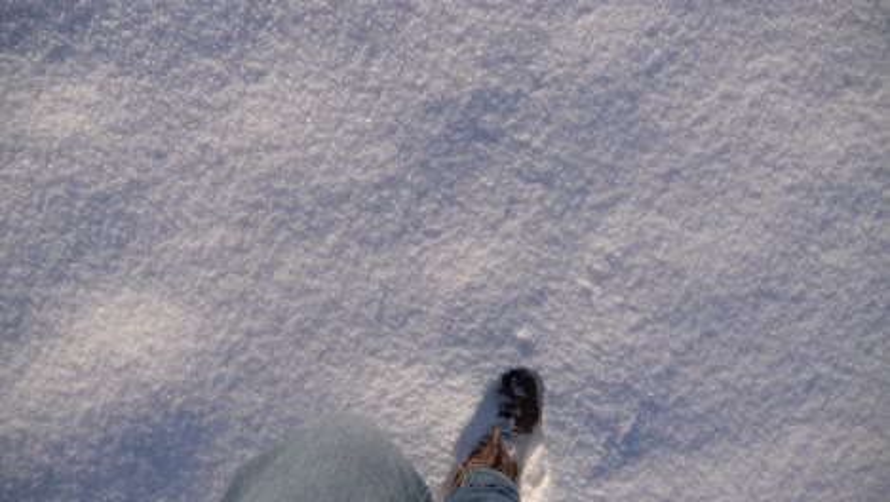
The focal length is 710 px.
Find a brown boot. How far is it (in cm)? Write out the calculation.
Location: (489, 459)
Opposite edges: (451, 487), (508, 447)
Span in the image = √((508 − 451)² + (487 − 447)²) = 70 px
Physical span ≈ 14.0 cm
Depth = focal length × physical span / span in the image = 710 × 14.0 / 70 = 142.0 cm
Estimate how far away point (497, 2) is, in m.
1.397
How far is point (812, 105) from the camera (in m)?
1.405
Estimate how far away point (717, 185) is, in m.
1.415
